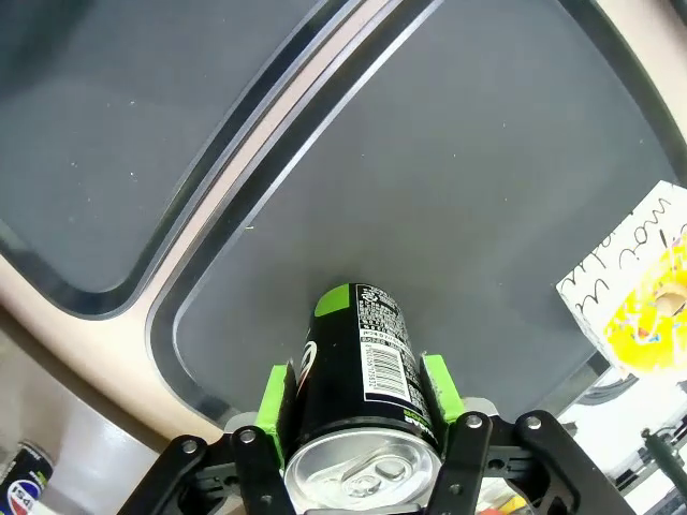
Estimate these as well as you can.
### Determine whether the point at (620, 60) is located at a distance greater than 30 centimeters from the camera.
no

### Determine whether the soda can @ (360, 359) is located at a distance greater than 20 centimeters from the camera.
no

### Determine whether the point at (142, 351) is located at a distance greater than 10 centimeters from the camera.
yes

### Determine whether the point at (276, 468) is located at a distance greater than 5 centimeters from the camera.
yes

### Determine whether the point at (265, 91) is located at a distance greater than 30 centimeters from the camera.
no

### Determine whether the point at (84, 403) is located at a distance greater than 53 centimeters from the camera.
no

